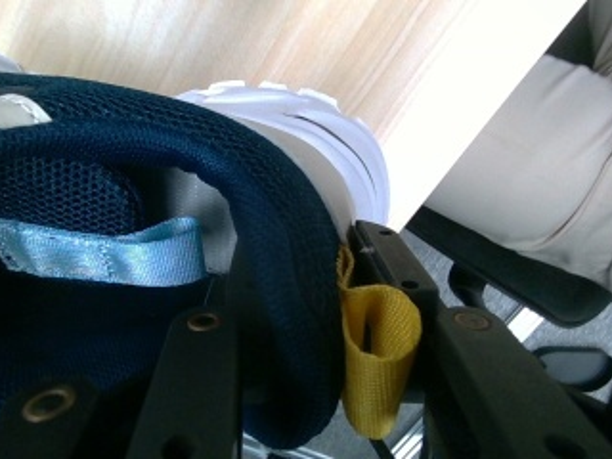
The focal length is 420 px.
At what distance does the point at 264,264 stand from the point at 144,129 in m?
0.04

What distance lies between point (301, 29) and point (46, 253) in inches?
8.18

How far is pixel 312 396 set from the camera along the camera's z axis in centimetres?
7.7

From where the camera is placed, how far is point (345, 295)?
0.269 ft

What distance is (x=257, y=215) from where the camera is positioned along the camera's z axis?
0.08 m

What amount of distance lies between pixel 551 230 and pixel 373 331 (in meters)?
0.41

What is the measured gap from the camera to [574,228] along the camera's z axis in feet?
1.37

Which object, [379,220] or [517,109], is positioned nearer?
[379,220]

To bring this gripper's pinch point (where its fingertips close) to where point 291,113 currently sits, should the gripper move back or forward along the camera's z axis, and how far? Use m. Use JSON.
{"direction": "forward", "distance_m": 0.037}

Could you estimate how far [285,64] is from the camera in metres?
0.26

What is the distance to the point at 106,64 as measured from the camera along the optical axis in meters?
0.24

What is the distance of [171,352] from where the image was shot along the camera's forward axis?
63mm

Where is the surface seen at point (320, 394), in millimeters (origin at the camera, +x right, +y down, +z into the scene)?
(3, 31, 77)

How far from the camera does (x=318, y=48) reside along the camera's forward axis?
25.5 cm

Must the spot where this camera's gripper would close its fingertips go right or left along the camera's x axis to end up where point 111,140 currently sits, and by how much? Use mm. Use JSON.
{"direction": "left", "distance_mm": 39}

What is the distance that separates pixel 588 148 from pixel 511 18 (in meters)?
0.19

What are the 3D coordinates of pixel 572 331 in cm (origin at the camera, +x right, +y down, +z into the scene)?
(76.8, 29.6, 125.0)

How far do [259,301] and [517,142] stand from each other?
385 mm

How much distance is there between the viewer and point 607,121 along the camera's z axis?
0.40 m

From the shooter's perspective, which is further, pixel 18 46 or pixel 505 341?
pixel 18 46

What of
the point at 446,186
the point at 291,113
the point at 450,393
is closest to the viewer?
the point at 450,393

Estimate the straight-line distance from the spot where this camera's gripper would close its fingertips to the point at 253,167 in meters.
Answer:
0.04

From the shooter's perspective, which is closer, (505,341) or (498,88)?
(505,341)

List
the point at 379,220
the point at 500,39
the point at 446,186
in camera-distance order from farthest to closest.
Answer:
the point at 446,186
the point at 500,39
the point at 379,220

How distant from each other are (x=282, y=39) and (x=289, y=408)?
0.744ft

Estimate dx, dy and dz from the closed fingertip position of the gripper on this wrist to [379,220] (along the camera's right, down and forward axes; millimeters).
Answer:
(29, -11, 60)

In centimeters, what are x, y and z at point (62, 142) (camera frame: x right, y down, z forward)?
(-4.7, -1.7, 7.6)
